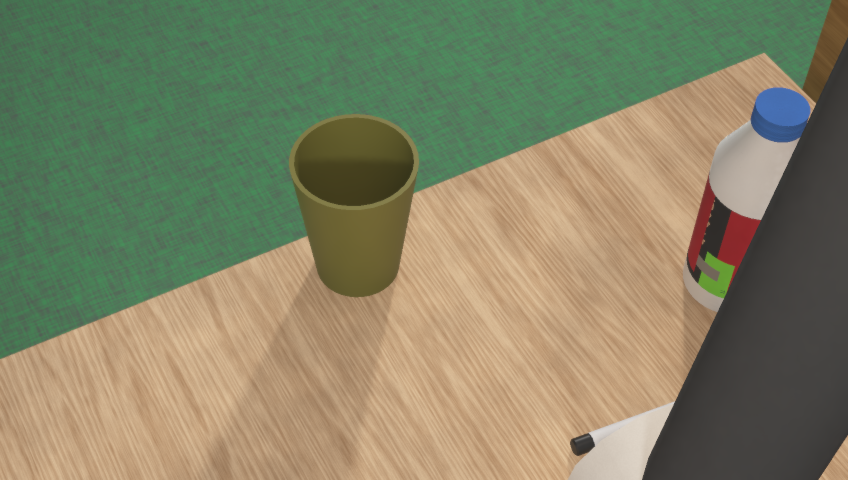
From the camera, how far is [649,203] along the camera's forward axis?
0.889m

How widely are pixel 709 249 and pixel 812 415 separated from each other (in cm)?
30.7

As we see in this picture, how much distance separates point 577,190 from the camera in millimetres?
895

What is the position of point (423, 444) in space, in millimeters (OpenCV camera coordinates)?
(0, 119, 770)

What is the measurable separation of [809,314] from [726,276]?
0.344 metres

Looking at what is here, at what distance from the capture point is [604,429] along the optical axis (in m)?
0.766

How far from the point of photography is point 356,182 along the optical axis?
2.738ft

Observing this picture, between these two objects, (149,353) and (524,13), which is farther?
(524,13)

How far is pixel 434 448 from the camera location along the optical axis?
0.768 metres

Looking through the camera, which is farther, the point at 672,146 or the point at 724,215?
the point at 672,146

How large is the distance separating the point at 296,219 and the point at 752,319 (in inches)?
59.36

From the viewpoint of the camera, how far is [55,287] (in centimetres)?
187.7

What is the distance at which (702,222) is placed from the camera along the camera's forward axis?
0.798 metres

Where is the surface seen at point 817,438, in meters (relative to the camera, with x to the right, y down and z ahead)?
(0.152, 0.077, 0.512)

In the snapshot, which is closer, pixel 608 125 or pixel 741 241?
pixel 741 241

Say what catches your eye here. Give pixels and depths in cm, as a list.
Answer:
- bottle (741, 191): 75.0 cm

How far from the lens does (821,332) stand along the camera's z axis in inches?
18.39

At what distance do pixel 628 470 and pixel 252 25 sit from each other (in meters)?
1.723
